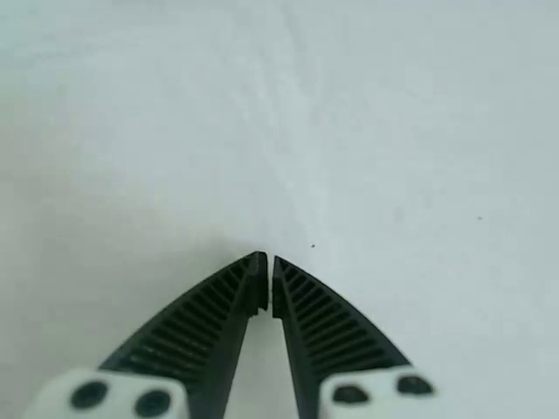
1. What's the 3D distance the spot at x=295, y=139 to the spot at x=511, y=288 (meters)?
That's roughly 0.088 meters.
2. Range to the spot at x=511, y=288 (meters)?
The depth is 0.134 meters.
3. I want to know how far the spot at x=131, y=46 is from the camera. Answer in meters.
About 0.126 meters from the camera.
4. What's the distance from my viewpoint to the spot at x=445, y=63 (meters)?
Depth: 0.130 meters.
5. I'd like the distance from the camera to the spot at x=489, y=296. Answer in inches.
Around 5.2 inches.
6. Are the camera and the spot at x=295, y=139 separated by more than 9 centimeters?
yes
